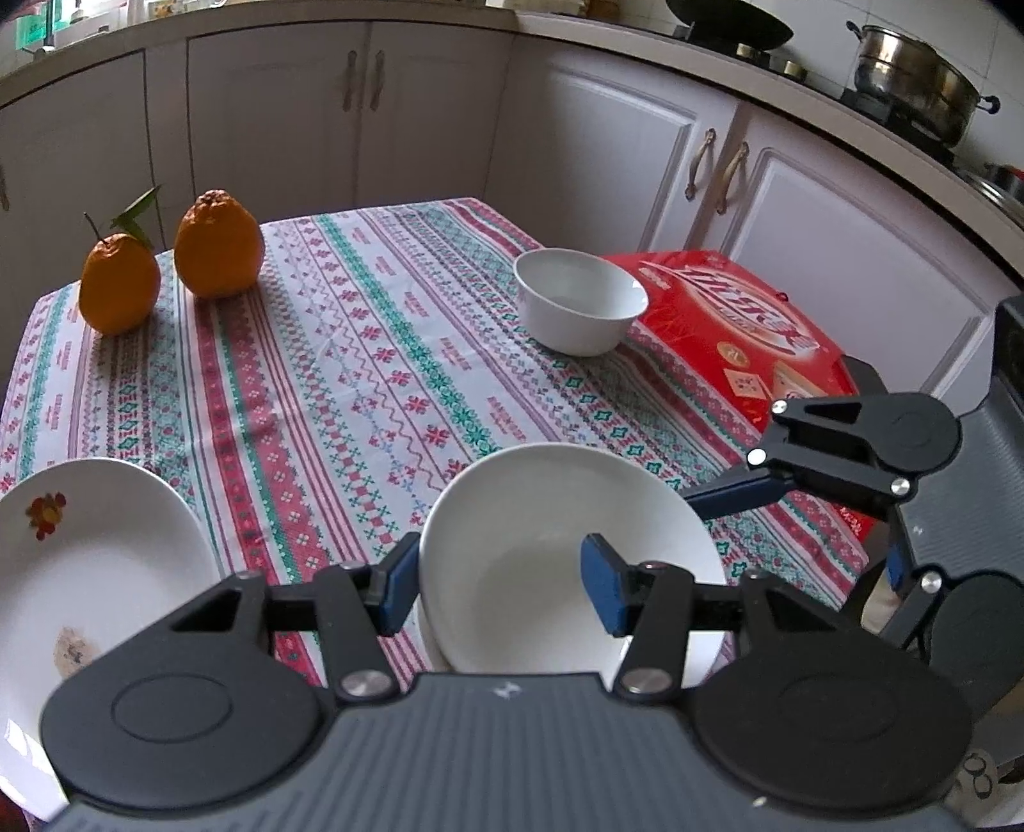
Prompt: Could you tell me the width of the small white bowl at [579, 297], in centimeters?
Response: Something like 8.7 cm.

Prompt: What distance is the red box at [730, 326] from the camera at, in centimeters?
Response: Somewhere near 49.1 cm.

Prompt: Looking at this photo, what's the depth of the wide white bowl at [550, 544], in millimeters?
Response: Looks like 192 mm.

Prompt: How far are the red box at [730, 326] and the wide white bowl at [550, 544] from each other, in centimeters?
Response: About 41.5 cm, straight-line.

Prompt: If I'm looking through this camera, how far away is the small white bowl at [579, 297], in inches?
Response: The small white bowl at [579, 297] sits about 15.9 in away.

